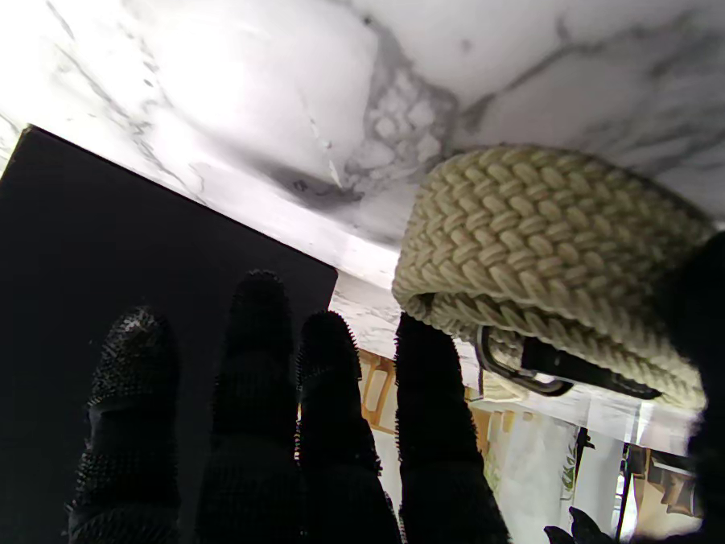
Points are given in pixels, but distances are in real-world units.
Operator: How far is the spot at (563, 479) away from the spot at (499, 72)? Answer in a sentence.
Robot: The direct distance between the spot at (563, 479) and the spot at (499, 72) works out to 152.4 cm.
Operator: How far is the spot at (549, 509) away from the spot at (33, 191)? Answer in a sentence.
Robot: The direct distance between the spot at (549, 509) and the spot at (33, 191) works out to 148.6 cm.
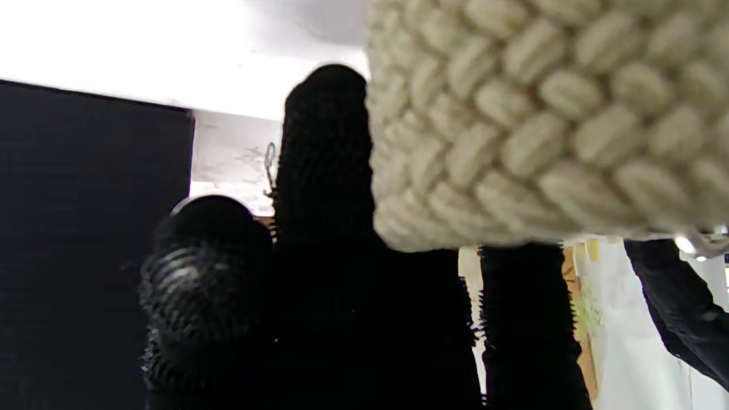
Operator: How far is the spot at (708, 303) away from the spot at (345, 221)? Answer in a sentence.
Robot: The direct distance between the spot at (708, 303) and the spot at (345, 221) works out to 18.2 cm.
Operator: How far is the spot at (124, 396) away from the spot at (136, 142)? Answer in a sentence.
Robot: The direct distance between the spot at (124, 396) and the spot at (136, 142) works out to 7.9 cm.
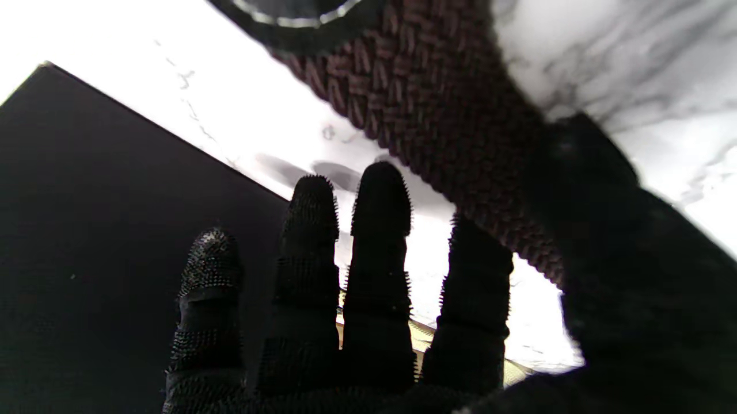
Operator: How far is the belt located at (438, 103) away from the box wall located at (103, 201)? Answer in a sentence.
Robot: The direct distance between the belt located at (438, 103) and the box wall located at (103, 201) works out to 12.8 cm.
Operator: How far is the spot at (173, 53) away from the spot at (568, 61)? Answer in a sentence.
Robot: The direct distance between the spot at (173, 53) and the spot at (568, 61) works out to 11.0 cm.
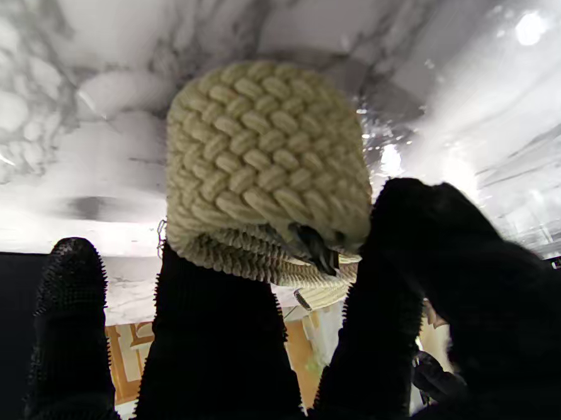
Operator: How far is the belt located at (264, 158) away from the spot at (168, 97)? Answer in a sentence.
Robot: The direct distance between the belt located at (264, 158) and the spot at (168, 97) works out to 3.2 cm.
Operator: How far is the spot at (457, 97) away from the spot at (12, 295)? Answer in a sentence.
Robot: The direct distance between the spot at (457, 97) and the spot at (12, 295) works out to 18.9 cm.
